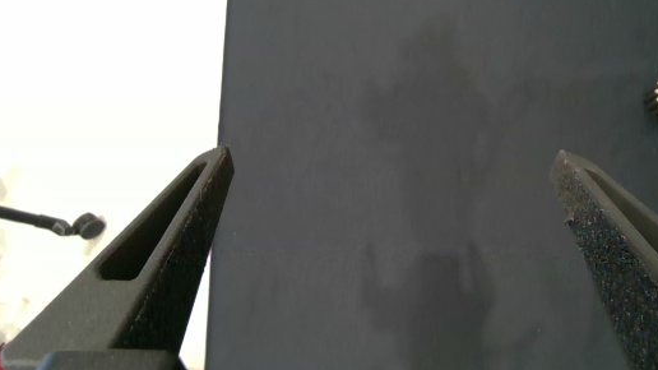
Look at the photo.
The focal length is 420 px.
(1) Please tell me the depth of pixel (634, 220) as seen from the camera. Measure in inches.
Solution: 4 in
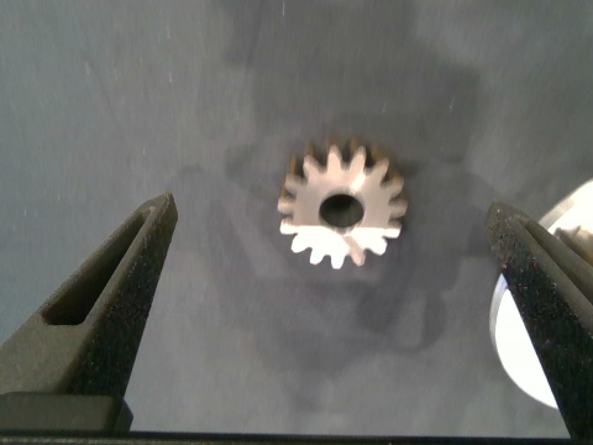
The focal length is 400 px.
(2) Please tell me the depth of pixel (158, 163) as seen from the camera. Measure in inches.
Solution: 6 in
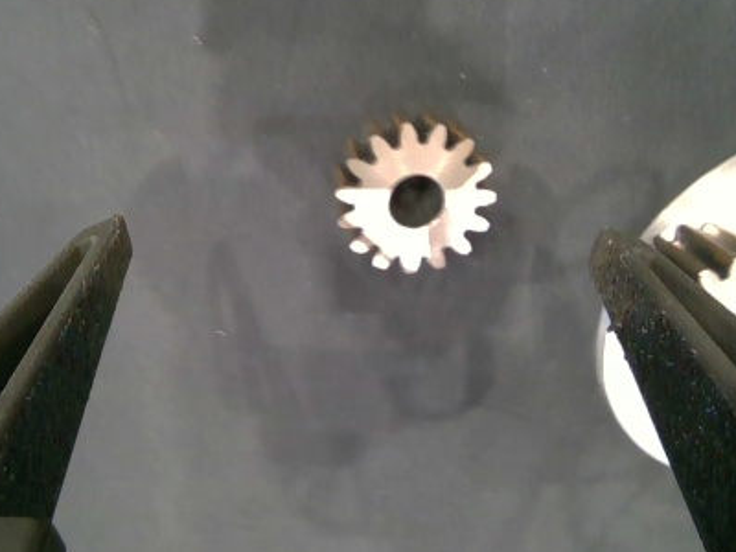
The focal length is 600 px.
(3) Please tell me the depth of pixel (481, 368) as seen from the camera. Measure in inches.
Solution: 9 in
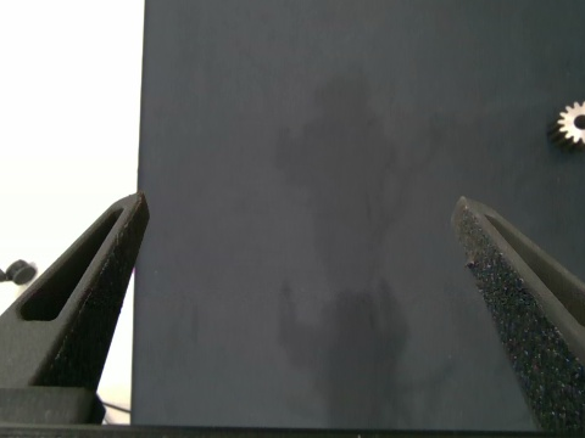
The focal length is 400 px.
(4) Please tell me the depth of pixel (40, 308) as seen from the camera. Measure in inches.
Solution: 3 in
